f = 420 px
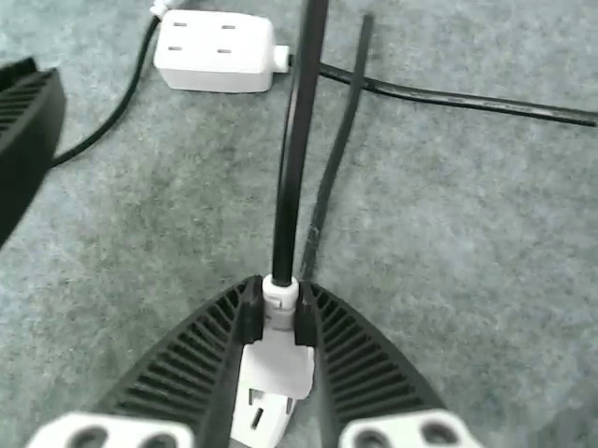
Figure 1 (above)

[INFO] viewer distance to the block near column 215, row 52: 7.6 in
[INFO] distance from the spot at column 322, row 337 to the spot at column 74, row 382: 5.3 in
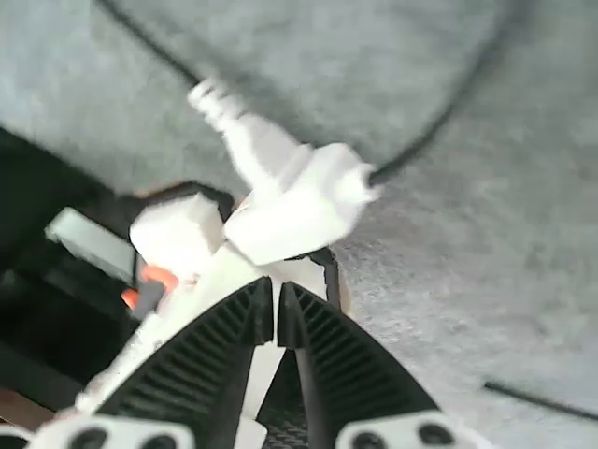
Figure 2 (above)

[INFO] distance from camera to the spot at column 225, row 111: 5.1 in
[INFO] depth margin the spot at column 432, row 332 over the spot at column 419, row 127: 3.2 in
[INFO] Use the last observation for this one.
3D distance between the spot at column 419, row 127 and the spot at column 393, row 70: 0.7 in
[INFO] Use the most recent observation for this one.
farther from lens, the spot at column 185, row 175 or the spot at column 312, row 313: the spot at column 185, row 175
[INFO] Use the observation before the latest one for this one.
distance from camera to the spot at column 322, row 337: 4.1 in
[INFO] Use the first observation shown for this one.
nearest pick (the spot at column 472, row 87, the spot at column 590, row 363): the spot at column 590, row 363
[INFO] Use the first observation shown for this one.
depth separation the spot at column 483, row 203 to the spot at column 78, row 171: 1.3 in
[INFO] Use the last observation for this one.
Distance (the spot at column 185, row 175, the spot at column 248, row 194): 1.4 in
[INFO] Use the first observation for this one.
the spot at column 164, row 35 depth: 7.8 in
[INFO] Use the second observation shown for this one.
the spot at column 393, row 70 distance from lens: 4.3 in
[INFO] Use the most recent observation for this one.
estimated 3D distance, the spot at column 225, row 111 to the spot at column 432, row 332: 5.6 in
